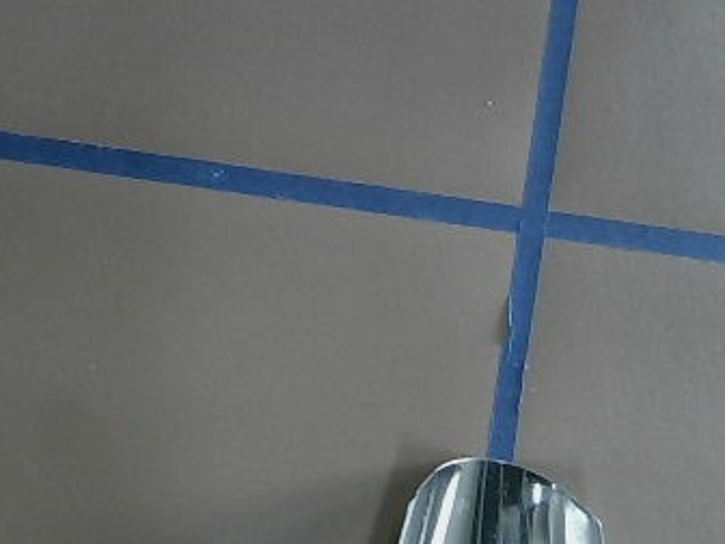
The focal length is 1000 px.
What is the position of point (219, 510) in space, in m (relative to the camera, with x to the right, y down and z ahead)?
(-0.052, 0.087, 0.364)

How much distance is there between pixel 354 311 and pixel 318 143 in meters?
0.064

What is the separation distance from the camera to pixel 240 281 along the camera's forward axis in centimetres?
36.4

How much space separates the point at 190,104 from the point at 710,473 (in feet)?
0.784

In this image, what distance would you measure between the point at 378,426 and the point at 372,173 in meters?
0.093

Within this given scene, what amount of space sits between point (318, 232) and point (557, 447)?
0.396 ft

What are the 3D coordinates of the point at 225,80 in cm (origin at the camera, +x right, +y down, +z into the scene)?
(-5.0, -7.0, 36.3)

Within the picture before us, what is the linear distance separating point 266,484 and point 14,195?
0.139 meters

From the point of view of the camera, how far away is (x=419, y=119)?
371 millimetres

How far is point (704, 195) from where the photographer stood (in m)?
0.383

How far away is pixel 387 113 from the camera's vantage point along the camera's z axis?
1.212 feet

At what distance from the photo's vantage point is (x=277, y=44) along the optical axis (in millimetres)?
365

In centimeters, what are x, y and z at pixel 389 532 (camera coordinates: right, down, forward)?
(1.0, 9.6, 37.1)

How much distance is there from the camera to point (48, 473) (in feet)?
1.172

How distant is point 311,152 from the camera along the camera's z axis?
0.366m

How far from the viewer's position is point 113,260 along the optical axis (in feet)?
1.177

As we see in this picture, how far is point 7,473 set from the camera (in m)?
0.356

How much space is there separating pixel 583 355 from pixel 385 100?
121mm

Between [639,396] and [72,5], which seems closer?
[72,5]
